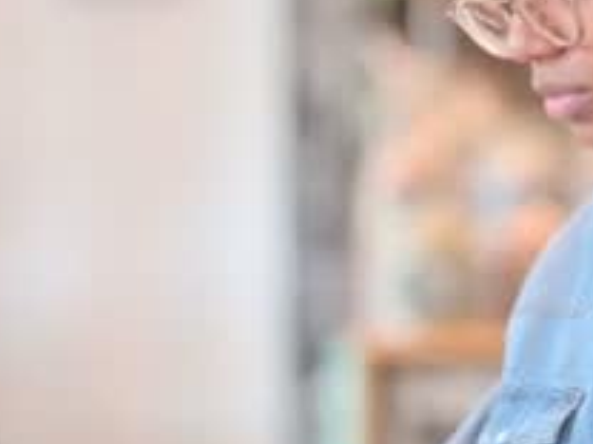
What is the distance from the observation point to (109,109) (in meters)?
7.22

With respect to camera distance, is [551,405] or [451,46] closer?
[551,405]

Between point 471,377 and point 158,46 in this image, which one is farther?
point 158,46

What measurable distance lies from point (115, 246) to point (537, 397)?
5.40 meters

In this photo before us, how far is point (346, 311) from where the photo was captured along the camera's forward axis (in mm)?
7031

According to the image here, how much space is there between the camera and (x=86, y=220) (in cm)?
720

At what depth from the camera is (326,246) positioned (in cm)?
702

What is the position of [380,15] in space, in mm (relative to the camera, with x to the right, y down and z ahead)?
(181, -445, 6945)

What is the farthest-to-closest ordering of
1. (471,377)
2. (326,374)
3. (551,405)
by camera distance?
(326,374) → (471,377) → (551,405)

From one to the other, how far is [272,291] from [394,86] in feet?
2.10

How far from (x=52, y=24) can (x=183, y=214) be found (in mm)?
517

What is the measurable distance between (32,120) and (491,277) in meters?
1.71

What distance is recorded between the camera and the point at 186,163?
23.7 feet

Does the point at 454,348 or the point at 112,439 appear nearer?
the point at 454,348

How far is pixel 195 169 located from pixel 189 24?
33 cm

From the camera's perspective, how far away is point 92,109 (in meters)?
7.21

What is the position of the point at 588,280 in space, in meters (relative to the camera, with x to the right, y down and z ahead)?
(0.17, 0.03, 1.86)

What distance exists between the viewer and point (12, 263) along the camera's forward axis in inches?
281

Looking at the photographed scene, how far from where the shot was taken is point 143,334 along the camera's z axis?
7.21 meters

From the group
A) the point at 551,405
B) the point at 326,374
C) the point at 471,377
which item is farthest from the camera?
the point at 326,374

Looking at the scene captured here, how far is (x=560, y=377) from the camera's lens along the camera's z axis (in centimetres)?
181

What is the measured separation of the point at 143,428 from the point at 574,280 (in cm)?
539

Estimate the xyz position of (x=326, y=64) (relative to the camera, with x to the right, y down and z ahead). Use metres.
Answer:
(0.06, -0.34, 6.97)
